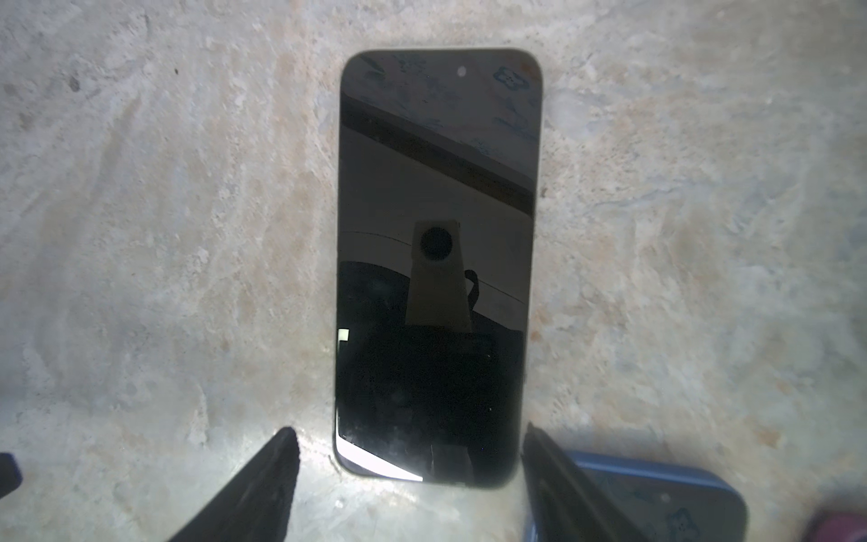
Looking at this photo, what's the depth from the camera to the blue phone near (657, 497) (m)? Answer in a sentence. Relative to the camera, the blue phone near (657, 497) sits at a depth of 0.106 metres.
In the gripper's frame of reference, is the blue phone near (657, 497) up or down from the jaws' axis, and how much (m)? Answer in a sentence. The TCP, moving up or down in the tool frame to center on the blue phone near (657, 497), needs to go 0.026 metres down.
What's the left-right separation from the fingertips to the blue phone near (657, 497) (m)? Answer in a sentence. For the fingers to line up with the blue phone near (657, 497), the hand should shift 0.088 metres right.
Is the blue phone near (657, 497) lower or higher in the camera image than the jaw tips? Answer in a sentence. The blue phone near (657, 497) is lower in the camera image.
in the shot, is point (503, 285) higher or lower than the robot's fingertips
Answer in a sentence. In the shot, point (503, 285) appears higher than the robot's fingertips.
